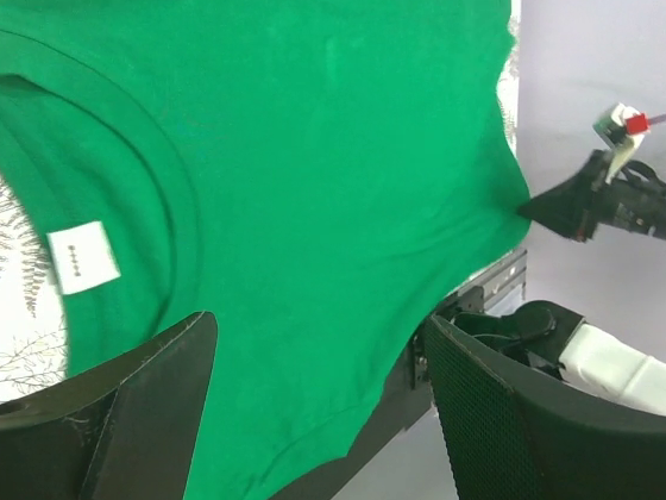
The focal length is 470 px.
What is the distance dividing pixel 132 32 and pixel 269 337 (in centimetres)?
20.8

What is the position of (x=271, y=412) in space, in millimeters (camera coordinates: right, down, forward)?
(-46, 121, 342)

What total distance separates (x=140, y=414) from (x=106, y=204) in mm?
175

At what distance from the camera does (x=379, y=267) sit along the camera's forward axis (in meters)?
0.445

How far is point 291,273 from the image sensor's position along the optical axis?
35.0 cm

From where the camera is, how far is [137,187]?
0.248 meters

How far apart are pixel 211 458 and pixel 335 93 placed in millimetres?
284

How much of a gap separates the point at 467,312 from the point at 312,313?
0.280 metres

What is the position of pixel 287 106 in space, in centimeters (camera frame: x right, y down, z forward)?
(-3.2, -10.1, 33.2)

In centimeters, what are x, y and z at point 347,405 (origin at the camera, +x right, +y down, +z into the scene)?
(1.3, 13.6, 40.3)

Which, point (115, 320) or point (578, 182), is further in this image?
point (578, 182)

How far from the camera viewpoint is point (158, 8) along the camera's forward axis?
0.821 ft

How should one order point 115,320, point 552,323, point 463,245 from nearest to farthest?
point 115,320, point 552,323, point 463,245

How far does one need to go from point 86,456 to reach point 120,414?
12 mm

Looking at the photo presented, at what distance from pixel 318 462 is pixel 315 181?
0.225 metres

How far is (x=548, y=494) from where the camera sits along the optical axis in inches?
2.61

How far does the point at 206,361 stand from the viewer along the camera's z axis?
0.456 feet

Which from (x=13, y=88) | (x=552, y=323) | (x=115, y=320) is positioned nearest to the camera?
(x=13, y=88)

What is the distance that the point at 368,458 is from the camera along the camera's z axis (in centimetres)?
47.1

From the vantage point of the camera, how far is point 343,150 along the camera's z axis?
386mm

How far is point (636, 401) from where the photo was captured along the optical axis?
1.358 ft

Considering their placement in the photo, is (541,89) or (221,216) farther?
(541,89)

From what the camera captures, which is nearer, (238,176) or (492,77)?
(238,176)
